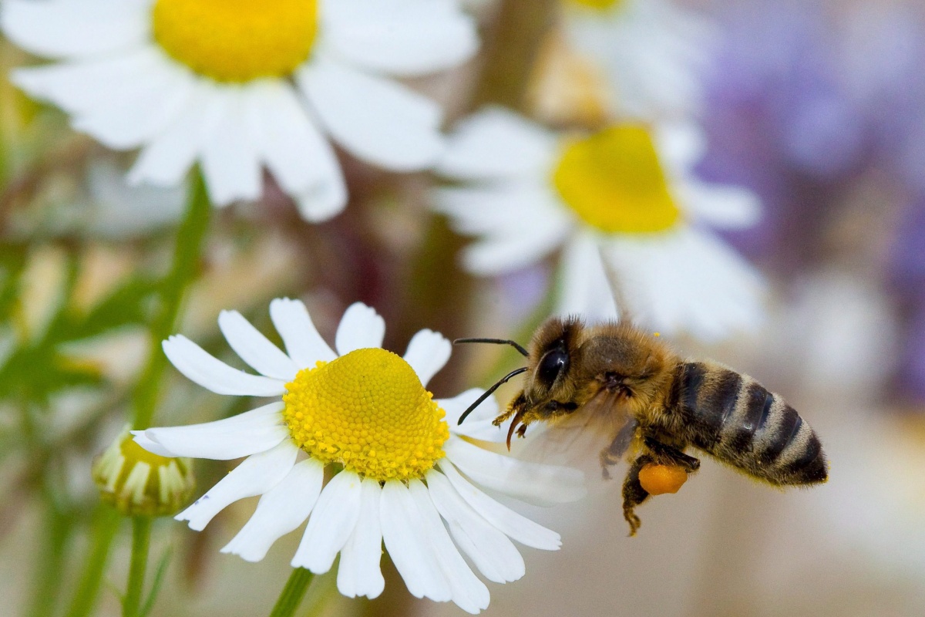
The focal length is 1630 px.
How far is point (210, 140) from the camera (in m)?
0.06
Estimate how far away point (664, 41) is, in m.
0.10
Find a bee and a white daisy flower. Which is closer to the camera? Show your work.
Bee: pixel (654, 409), depth: about 6.5 cm
White daisy flower: pixel (605, 219), depth: about 8.5 cm
Depths: 6.5 < 8.5
Closer: bee
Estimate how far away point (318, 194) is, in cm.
6.6
